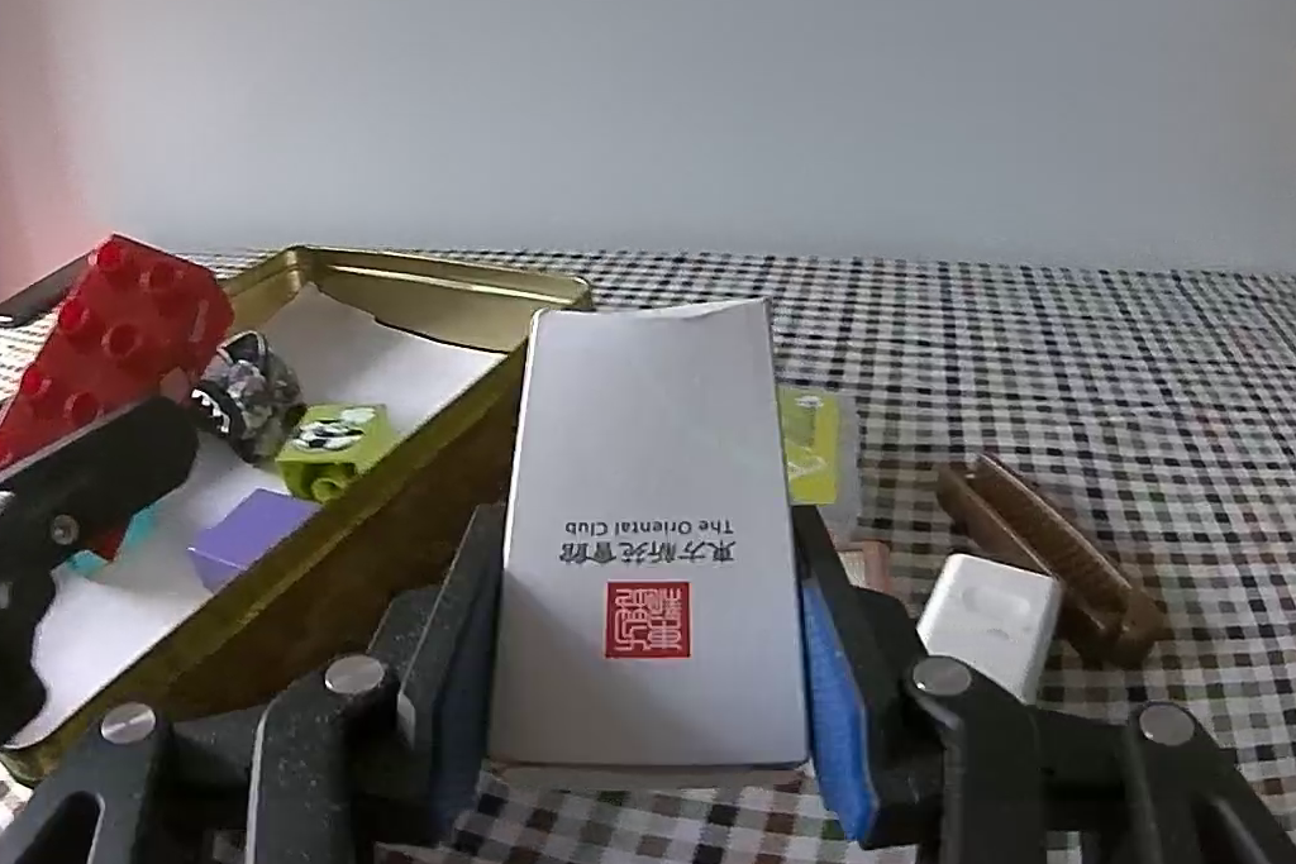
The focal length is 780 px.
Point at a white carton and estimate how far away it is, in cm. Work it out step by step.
Location: (652, 531)
Edge pixels: (504, 552), (792, 534)
Apparent size = √((792 - 504)² + (552 - 534)²) = 289 px
True size ≈ 3.7 cm
Distance = focal length · true size / apparent size = 780 · 3.7 / 289 = 10.0 cm
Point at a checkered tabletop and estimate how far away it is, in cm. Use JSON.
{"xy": [1266, 531], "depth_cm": 20.3}
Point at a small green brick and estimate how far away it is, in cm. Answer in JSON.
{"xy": [336, 443], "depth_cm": 23.8}
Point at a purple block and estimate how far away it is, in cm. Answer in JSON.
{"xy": [247, 531], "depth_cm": 21.1}
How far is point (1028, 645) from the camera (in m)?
0.163
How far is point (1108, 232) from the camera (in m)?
0.426
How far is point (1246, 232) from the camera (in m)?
0.397
